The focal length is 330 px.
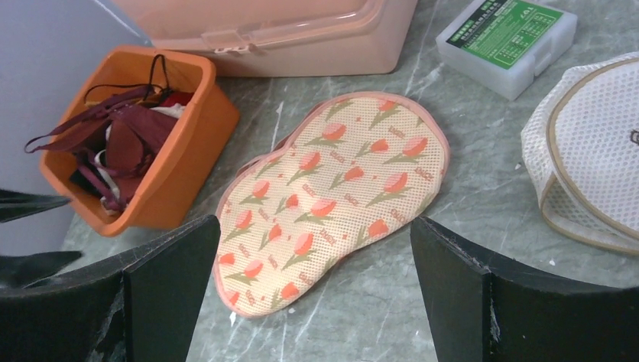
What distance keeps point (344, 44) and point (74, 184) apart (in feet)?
1.617

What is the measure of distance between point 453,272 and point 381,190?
258 mm

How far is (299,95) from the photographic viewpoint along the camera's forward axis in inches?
20.04

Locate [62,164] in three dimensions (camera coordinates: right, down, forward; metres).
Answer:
(-0.482, -0.030, 0.625)

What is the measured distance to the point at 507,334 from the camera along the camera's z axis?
69 mm

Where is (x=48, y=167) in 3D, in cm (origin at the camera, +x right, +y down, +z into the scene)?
(-48.6, -2.5, 59.9)

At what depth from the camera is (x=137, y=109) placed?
51.6 centimetres

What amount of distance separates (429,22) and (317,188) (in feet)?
0.893

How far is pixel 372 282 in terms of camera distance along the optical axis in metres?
0.349

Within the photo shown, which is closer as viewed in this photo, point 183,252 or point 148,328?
point 148,328

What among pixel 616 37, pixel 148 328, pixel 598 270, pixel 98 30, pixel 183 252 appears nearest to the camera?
pixel 148 328

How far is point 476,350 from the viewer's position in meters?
0.084

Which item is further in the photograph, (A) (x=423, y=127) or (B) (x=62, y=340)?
(A) (x=423, y=127)

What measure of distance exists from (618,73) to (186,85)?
557mm

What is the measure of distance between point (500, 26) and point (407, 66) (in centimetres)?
11.9

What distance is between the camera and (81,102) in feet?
2.161

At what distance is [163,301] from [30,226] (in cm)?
76.8

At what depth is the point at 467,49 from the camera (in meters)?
0.347

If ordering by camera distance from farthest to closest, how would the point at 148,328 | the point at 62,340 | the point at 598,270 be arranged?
the point at 598,270 > the point at 148,328 > the point at 62,340

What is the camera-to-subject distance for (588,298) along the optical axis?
0.047m

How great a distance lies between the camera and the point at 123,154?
1.650ft

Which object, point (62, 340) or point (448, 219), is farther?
point (448, 219)

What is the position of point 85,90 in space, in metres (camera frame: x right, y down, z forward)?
(-0.462, -0.178, 0.659)
